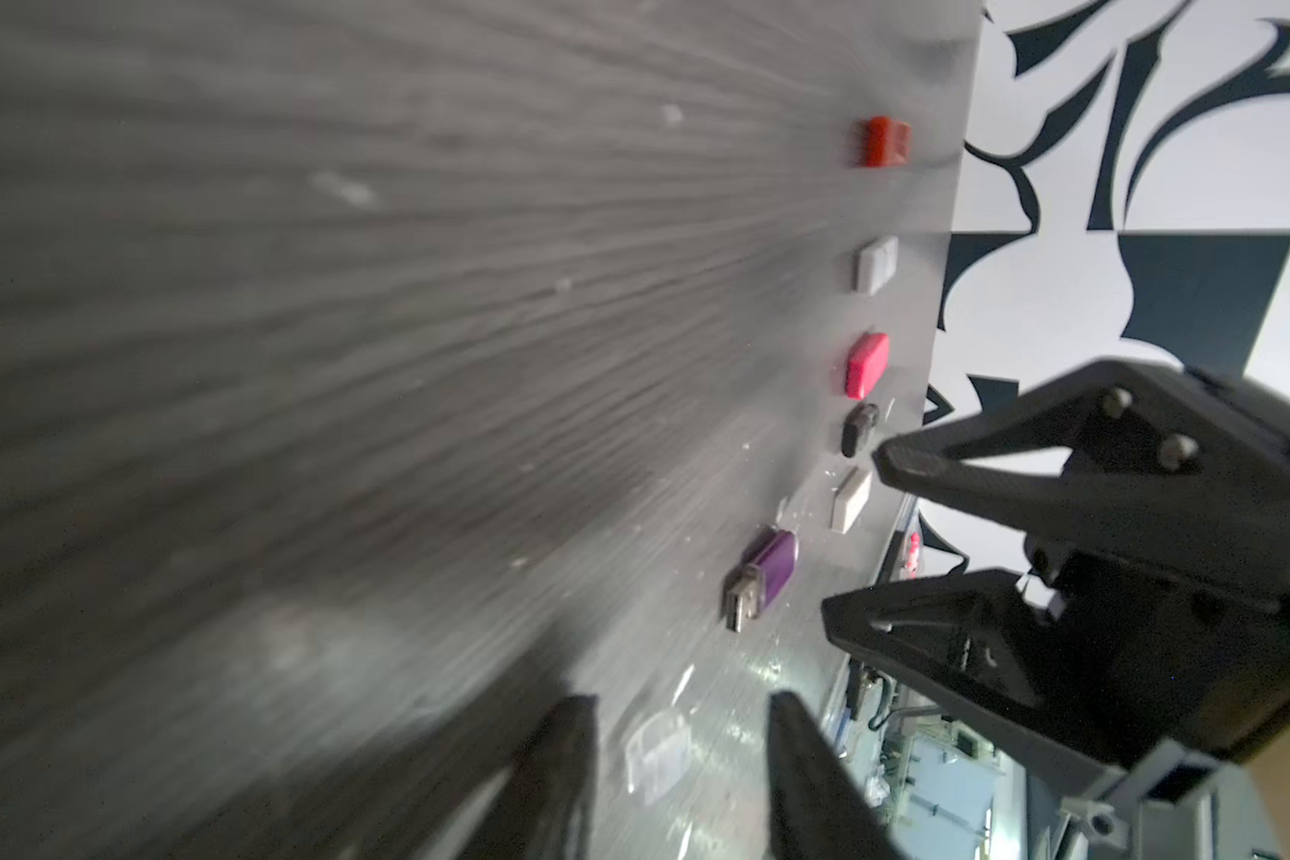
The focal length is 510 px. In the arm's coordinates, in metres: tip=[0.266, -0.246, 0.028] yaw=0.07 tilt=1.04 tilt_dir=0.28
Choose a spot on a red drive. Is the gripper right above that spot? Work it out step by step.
Red drive: at (872, 349)
Spot straight below the gripper: (606, 694)
Gap right in the image ≈ 0.203 m
Gap up in the image ≈ 0.042 m
Image right, in the arm's axes = (cos(yaw), sin(yaw)) = (cos(0.07), sin(0.07)) = (0.998, 0.070)
Image up, in the arm's axes = (-sin(yaw), cos(yaw)) = (-0.070, 0.998)
Move = gap right * image right + gap up * image up = 0.203 * (0.998, 0.070) + 0.042 * (-0.070, 0.998) = (0.200, 0.056) m
Goal = tip + move = (0.266, -0.246) + (0.200, 0.056) = (0.466, -0.190) m
Distance to move = sqrt(0.200^2 + 0.056^2) = 0.208 m
Lined up (within 0.02 m)? 0.208 >= 0.02, so no
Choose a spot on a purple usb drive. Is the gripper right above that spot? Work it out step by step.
Purple usb drive: at (766, 574)
Spot straight below the gripper: (606, 694)
Gap right in the image ≈ 0.073 m
Gap up in the image ≈ -0.010 m (measured in the arm's xy plane; from this camera angle, the point appears above the landing spot)
Image right, in the arm's axes = (cos(yaw), sin(yaw)) = (cos(0.07), sin(0.07)) = (0.998, 0.070)
Image up, in the arm's axes = (-sin(yaw), cos(yaw)) = (-0.070, 0.998)
Move = gap right * image right + gap up * image up = 0.073 * (0.998, 0.070) + (-0.010) * (-0.070, 0.998) = (0.074, -0.005) m
Goal = tip + move = (0.266, -0.246) + (0.074, -0.005) = (0.340, -0.251) m
Distance to move = sqrt(0.074^2 + (-0.005)^2) = 0.074 m
Lined up (within 0.02 m)? 0.074 >= 0.02, so no
